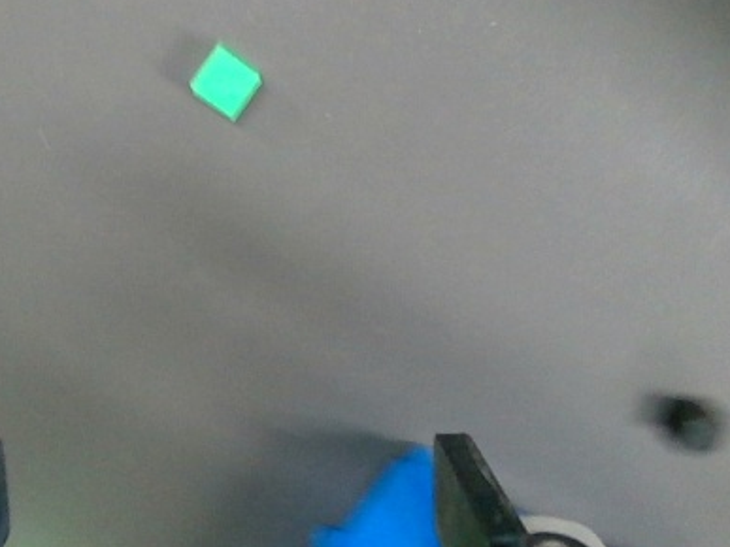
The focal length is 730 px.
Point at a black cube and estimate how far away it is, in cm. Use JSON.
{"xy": [687, 419], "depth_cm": 63.1}
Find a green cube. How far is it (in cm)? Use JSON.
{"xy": [227, 85], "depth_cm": 50.6}
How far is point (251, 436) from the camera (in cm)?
63.8
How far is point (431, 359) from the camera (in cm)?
61.8
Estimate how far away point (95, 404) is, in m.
0.621
